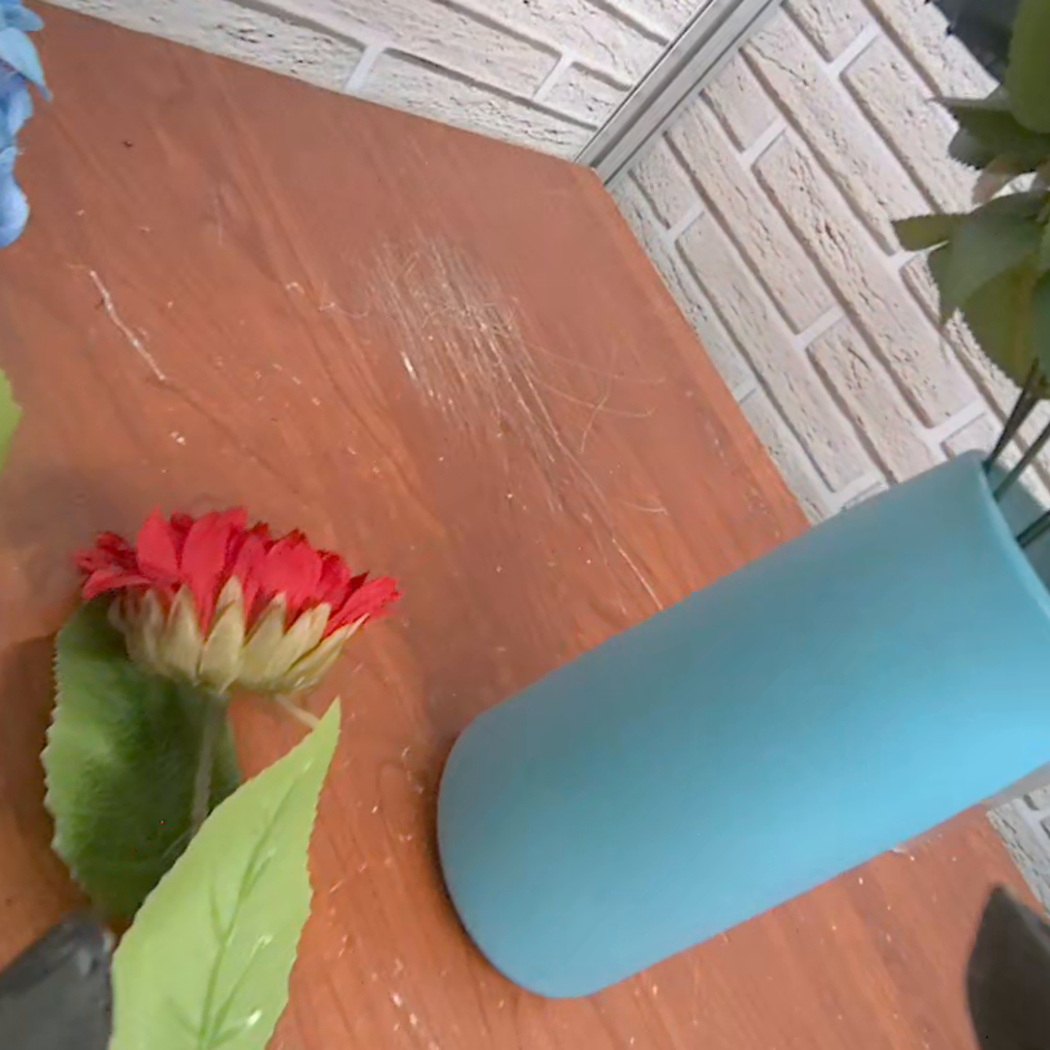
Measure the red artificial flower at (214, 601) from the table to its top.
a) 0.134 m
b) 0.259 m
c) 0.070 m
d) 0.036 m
c
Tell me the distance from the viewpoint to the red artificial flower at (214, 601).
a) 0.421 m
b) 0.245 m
b
